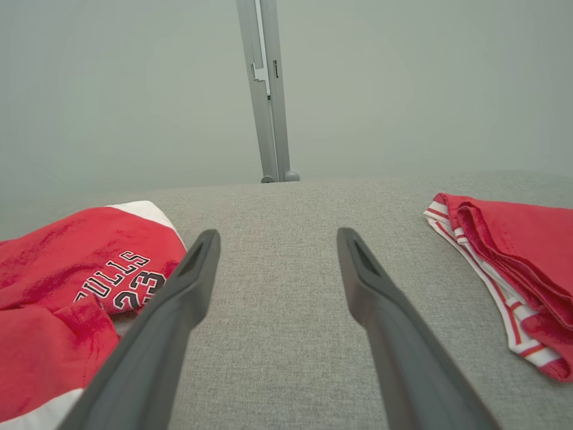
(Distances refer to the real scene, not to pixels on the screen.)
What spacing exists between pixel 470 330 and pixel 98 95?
784 millimetres

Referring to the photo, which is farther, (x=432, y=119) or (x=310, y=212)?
(x=432, y=119)

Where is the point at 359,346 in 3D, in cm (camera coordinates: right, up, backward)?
(4.8, -8.7, -19.7)

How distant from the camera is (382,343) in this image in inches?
2.84

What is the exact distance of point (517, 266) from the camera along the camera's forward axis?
210mm

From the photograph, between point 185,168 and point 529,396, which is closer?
point 529,396

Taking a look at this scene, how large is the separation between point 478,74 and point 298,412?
669 mm

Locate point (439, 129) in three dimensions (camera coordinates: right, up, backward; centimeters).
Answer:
(32.0, 18.0, -63.4)

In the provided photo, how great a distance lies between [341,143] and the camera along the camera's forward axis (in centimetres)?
66.4

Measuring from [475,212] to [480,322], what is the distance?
0.288 ft

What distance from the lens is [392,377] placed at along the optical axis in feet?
0.216

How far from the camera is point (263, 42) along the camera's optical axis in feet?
1.916

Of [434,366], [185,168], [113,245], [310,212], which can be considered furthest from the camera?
[185,168]

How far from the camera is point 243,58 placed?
1.954 ft

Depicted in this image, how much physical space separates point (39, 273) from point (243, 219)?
0.192 m

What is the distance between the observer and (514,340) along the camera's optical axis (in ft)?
0.633

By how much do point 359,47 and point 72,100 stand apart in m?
0.646

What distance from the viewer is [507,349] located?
0.191 m

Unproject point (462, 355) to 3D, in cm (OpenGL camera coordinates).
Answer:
(11.0, -8.8, -18.9)

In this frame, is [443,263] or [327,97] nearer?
[443,263]

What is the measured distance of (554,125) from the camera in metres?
0.608

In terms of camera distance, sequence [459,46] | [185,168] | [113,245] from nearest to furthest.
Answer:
[113,245]
[459,46]
[185,168]

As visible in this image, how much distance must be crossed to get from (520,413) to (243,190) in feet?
1.116
